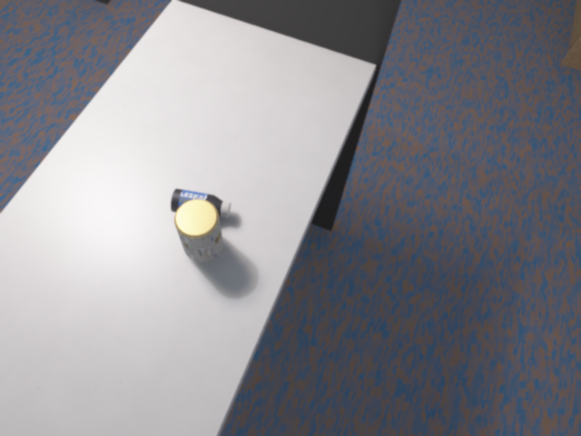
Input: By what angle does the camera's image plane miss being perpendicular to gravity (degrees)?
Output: 28 deg
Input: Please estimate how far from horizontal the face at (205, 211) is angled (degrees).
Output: 0 deg
